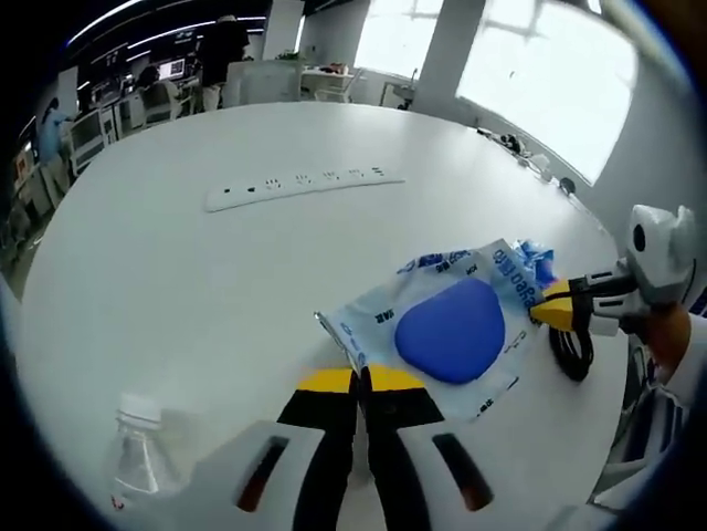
| the white power strip at pixel 299,186 observed depth (cm) | 28.6 |
| depth to the round white table at pixel 165,278 (cm) | 15.7 |
| distance from camera to the point at 408,222 (cm) | 28.0 |
| depth at the point at 542,355 (cm) | 18.6 |
| viewer distance to the point at 351,135 (cm) | 46.5 |
| nearest pick (the point at 299,189, the point at 409,321) | point at 409,321 |
| the point at 234,379 z distance from camera (cm) | 12.6 |
